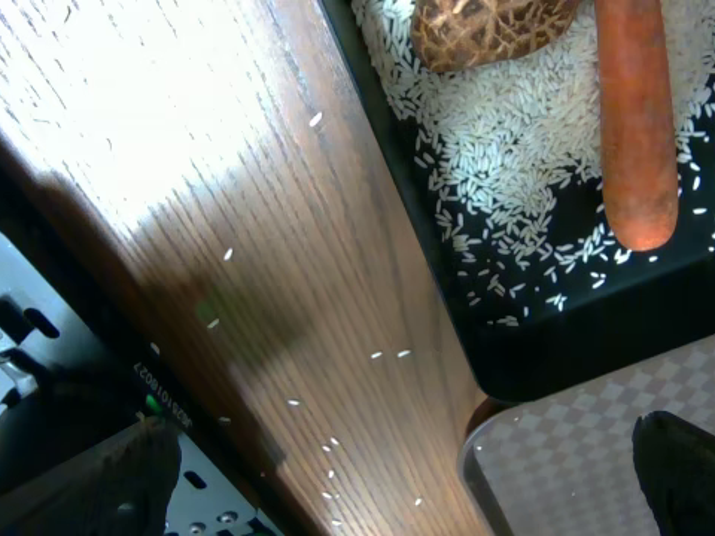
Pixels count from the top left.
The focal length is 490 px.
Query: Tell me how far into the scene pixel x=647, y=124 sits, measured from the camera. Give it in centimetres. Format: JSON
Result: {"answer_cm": 16.8}
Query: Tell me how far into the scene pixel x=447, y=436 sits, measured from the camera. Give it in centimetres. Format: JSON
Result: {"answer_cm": 29.4}
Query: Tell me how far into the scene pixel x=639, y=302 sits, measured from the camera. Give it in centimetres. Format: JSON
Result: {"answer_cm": 23.4}
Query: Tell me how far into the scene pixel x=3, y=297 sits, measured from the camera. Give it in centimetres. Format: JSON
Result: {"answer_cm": 19.4}
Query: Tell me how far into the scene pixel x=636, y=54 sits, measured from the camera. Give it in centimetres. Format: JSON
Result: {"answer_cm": 15.9}
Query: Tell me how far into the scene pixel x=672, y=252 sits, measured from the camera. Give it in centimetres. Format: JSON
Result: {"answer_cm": 22.9}
